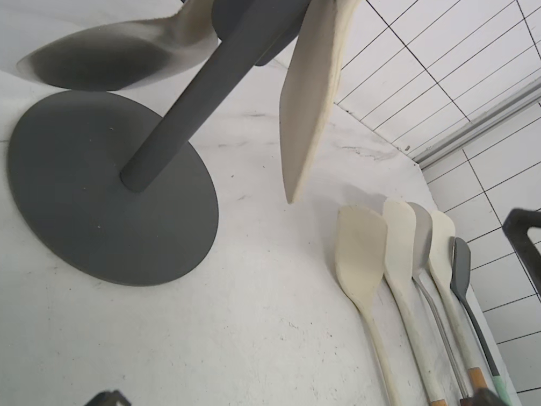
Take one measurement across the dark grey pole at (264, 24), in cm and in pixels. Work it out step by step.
True size ≈ 1.8 cm
Opposite edges: (247, 9), (278, 36)
Size in the image = √((278 − 247)² + (36 − 9)²) = 41 px
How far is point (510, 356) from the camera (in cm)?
66.7
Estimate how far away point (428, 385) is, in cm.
40.0
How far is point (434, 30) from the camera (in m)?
0.579
